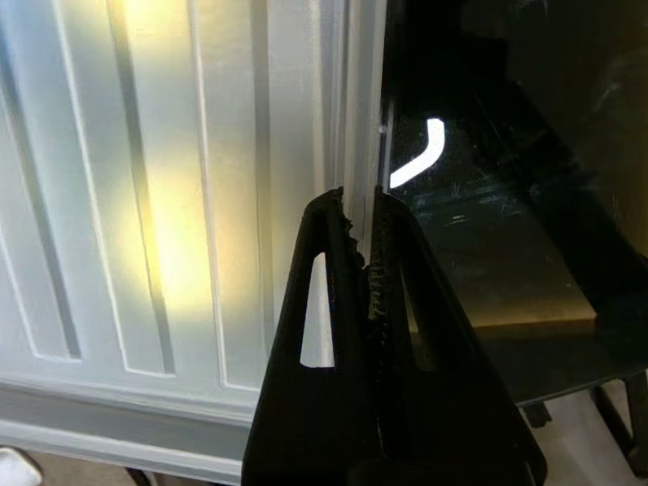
Is pixel (27, 466) more distant from the camera than 20 inches?
Answer:
Yep.
Please determine whether pixel (597, 363) is closer to the camera than the lid at (51, 160).
Answer:
Nope.
How far are the lid at (51, 160) and pixel (306, 163) from each other?
Answer:
Roughly 3.4 inches.
